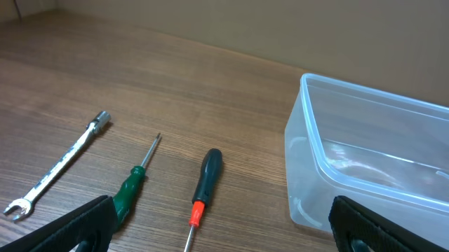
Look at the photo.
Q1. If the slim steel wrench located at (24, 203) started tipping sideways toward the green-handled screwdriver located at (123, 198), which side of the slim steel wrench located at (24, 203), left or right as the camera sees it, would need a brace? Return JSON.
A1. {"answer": "right"}

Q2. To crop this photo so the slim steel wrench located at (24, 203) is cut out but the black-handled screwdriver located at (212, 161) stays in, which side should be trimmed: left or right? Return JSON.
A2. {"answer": "left"}

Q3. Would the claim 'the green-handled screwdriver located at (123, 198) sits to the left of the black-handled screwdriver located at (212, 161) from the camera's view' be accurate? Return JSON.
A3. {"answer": "yes"}

